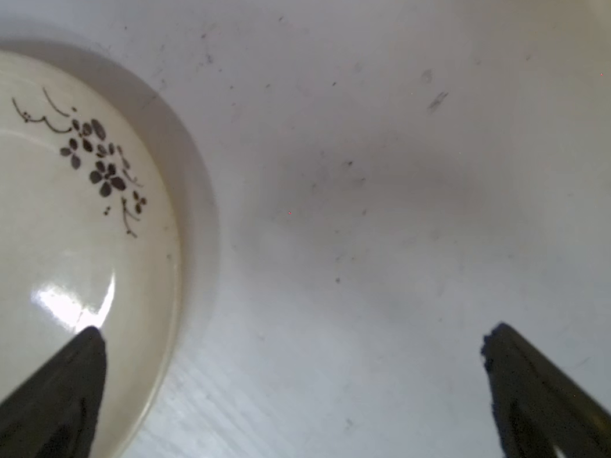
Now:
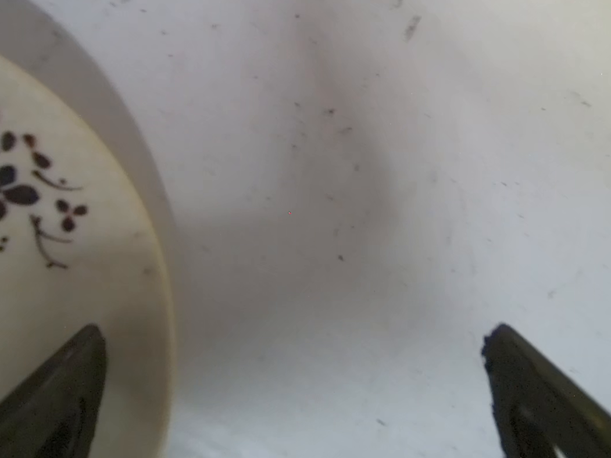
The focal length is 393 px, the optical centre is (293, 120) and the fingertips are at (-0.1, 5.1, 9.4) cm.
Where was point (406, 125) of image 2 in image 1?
[415, 184]
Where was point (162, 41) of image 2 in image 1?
[229, 93]
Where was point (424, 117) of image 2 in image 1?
[434, 180]
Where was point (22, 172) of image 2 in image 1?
[118, 169]
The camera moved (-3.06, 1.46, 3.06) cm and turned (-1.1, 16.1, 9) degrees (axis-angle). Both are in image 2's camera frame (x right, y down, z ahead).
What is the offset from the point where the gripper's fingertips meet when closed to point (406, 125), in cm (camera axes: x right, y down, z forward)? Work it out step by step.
Same point in image 1: (415, 184)
Lens distortion: small
Corrected for the turn = (415, 184) rotated by (1.1, -16.1, -9) degrees = (309, 163)
Shift in x = 309 − 406 = -97 px
Pixels from centre = 309 − 293 = 16 px
Depth = (focal length × move right − pixels from centre × move ahead) / shift = (393 × (-3.06) − 16 × 3.06) / (-97) = (-1202.58 − 48.96) / (-97) = -1251.54 / (-97) = 12.9 cm
Right of the camera = (x − centre x) × depth / focal length = (406 − 293) × 12.9 / 393 = 3.7 cm
Down from the camera = (y − centre y) × depth / focal length = (125 − 120) × 12.9 / 393 = 0.2 cm
Offset = (right, down, depth) − fingertips = (3.7, 0.2, 12.9) − (-0.1, 5.1, 9.4) = (3.8, -4.9, 3.5) cm
Between the fingers? no
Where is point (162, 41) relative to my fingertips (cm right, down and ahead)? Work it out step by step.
Same point in image 1: (229, 93)
Lens distortion: small
Corrected for the turn = (229, 93) rotated by (1.1, -16.1, -9) degrees = (103, 103)
Shift in y = 103 − 41 = 62 px
Pixels from centre = 103 − 120 = -17 px
Depth = (focal length × move down − pixels from centre × move ahead) / shift = (393 × 1.46 − (-17) × 3.06) / 62 = (573.78 − (-52.02)) / 62 = 625.8 / 62 = 10.1 cm
Right of the camera = (x − centre x) × depth / focal length = (162 − 293) × 10.1 / 393 = -3.4 cm
Down from the camera = (y − centre y) × depth / focal length = (41 − 120) × 10.1 / 393 = -2.0 cm
Offset = (right, down, depth) − fingertips = (-3.4, -2.0, 10.1) − (-0.1, 5.1, 9.4) = (-3.3, -7.1, 0.7) cm
Between the fingers? no
